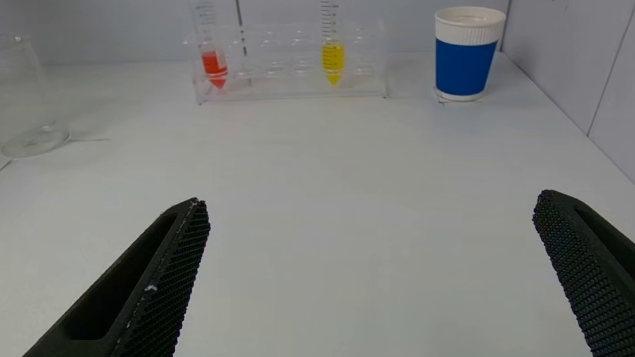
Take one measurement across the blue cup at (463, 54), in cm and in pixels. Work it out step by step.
Physical size ≈ 6.2 cm
Endpoints: (436, 54), (493, 54)
Apparent size = 493 − 436 = 57 px
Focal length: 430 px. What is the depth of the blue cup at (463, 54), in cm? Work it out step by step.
Distance = focal length × physical size / apparent size = 430 × 6.2 / 57 = 46.8 cm
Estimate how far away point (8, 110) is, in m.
0.411
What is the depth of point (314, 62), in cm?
53.5
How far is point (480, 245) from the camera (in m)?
0.312
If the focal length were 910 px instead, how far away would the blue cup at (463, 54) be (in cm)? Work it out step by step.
Distance = focal length × physical size / apparent size = 910 × 6.2 / 57 = 99.0 cm
